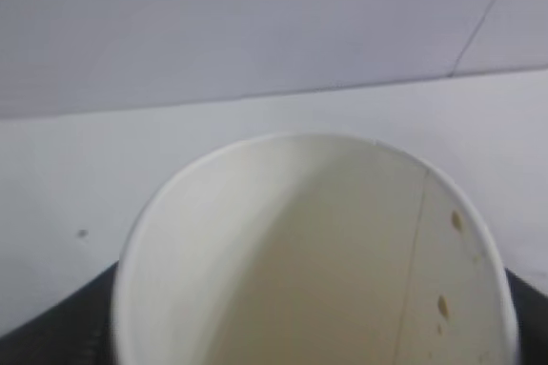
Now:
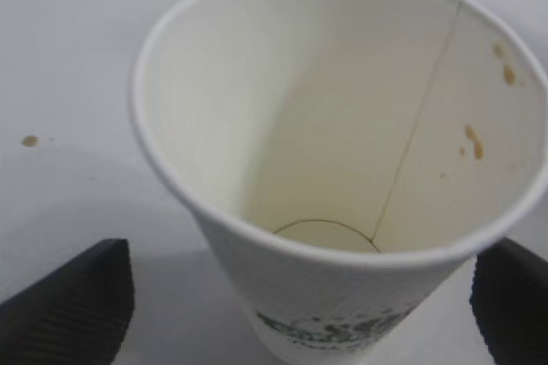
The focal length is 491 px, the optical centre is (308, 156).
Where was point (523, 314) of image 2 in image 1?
on the gripper
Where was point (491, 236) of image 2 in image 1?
moved
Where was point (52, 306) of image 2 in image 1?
on the gripper
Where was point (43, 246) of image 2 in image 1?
out of view
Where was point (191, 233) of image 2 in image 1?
out of view
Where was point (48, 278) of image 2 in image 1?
on the gripper
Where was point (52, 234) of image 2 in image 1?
out of view
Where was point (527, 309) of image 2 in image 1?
on the gripper
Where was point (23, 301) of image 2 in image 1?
on the gripper
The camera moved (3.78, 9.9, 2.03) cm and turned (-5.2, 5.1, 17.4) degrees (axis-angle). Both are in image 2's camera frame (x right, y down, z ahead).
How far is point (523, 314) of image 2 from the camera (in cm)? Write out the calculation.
In image 1: it moves with the camera, so can't triangulate
Depth ≈ 10.1 cm
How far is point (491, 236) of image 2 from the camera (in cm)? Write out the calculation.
In image 1: it moved, so can't triangulate
Depth ≈ 8.3 cm
